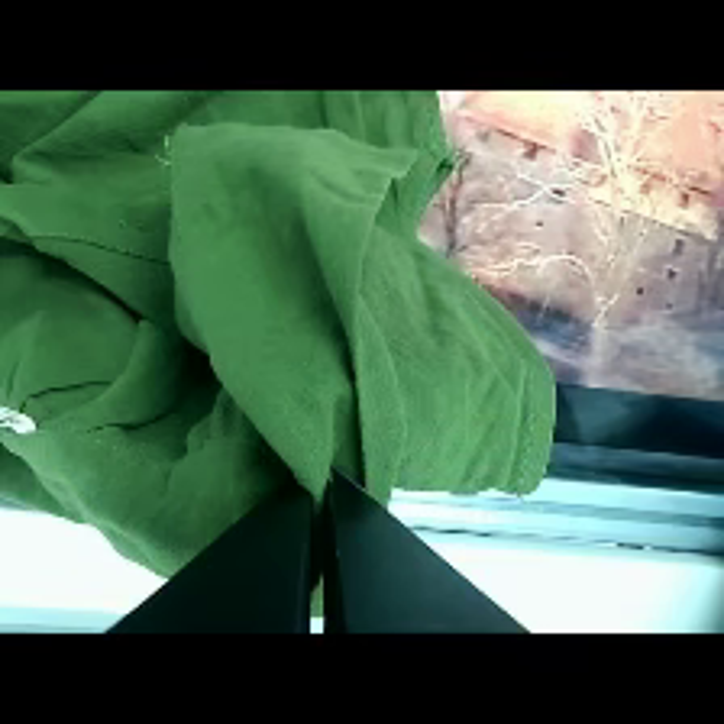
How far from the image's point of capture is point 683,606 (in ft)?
1.592

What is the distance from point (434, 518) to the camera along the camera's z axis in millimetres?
459

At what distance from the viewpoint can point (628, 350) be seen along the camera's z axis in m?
0.438

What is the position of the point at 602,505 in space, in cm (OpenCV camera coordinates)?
(18.1, 6.5, 46.6)

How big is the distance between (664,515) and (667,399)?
7.7cm

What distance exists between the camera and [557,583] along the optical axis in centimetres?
47.6

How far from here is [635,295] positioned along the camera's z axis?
429 mm

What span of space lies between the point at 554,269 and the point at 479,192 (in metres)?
0.062

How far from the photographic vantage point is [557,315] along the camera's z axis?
1.408ft

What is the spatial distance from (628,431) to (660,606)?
4.86 inches

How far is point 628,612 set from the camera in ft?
1.587

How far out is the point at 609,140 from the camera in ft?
1.332

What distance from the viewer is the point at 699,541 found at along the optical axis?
47.5 centimetres

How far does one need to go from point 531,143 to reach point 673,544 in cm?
26.7

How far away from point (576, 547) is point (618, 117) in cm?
25.6

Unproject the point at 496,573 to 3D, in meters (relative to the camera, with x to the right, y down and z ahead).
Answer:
(0.116, 0.109, 0.472)

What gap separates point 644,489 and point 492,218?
7.78 inches

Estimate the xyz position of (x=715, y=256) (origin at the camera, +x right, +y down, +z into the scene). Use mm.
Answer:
(230, -83, 426)
